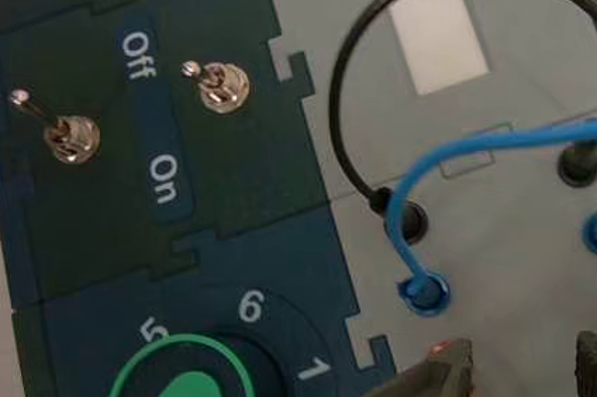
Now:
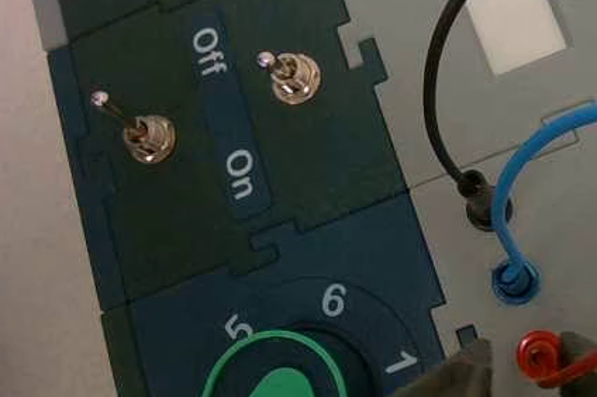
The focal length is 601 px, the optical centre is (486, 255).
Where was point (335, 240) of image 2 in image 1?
[255, 247]
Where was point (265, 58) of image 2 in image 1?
[190, 67]
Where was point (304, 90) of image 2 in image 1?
[233, 99]
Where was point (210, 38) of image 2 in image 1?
[140, 42]
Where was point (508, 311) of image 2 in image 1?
[420, 322]
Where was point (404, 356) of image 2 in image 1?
[317, 363]
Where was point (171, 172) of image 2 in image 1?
[91, 173]
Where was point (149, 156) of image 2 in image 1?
[72, 157]
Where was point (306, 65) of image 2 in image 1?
[235, 75]
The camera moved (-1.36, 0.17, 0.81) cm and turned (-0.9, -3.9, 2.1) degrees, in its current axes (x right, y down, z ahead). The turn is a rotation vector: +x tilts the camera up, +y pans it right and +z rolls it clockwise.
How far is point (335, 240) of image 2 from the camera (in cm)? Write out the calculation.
Match in image 1: (255, 247)
Lens distortion: small
With the camera's turn undone = (255, 247) rotated by (0.9, 3.9, -2.1) degrees = (300, 245)
Parallax in x = 300 - 335 = -35 px
Pixels from centre = 300 - 486 = -186 px
Depth = (focal length * move right - pixels from centre * move ahead) / parallax = (601 * (-1.36) - (-186) * 0.81) / (-35) = (-817.36 - (-150.66)) / (-35) = -666.7 / (-35) = 19.0 cm
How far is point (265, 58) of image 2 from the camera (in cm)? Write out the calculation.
Match in image 1: (190, 67)
Lens distortion: small
With the camera's turn undone = (190, 67) rotated by (0.9, 3.9, -2.1) degrees = (231, 73)
Parallax in x = 231 - 265 = -34 px
Pixels from centre = 231 - 486 = -255 px
Depth = (focal length * move right - pixels from centre * move ahead) / parallax = (601 * (-1.36) - (-255) * 0.81) / (-34) = (-817.36 - (-206.55)) / (-34) = -610.81 / (-34) = 18.0 cm
